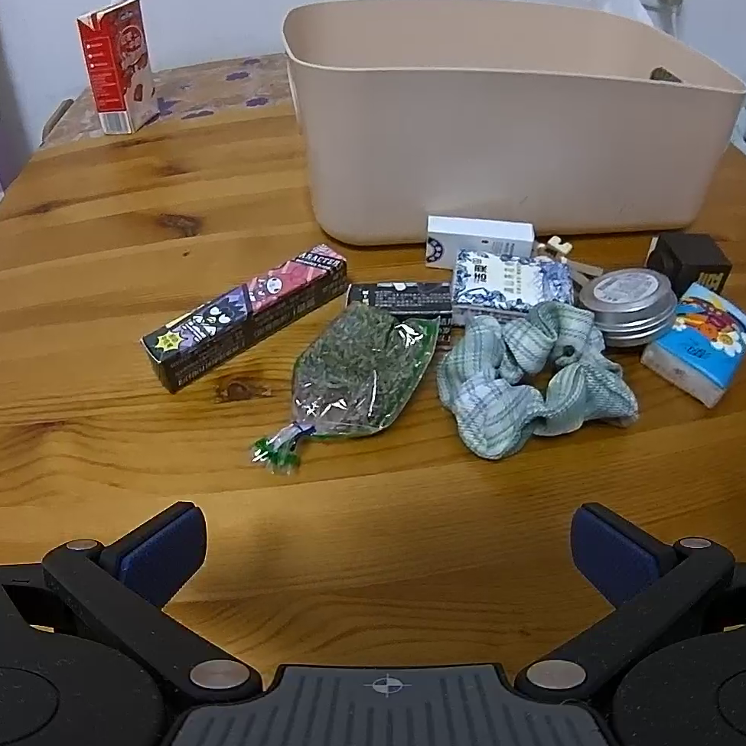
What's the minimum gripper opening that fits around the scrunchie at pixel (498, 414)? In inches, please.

about 2.1 in

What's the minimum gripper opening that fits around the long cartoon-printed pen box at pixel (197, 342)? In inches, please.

about 1.2 in

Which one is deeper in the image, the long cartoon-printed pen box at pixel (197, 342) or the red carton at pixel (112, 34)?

the red carton

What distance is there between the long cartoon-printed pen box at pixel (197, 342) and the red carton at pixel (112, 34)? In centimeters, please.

about 36.0 cm

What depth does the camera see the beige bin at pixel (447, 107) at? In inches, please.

about 10.2 in

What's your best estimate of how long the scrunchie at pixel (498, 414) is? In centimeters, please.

about 7.7 cm

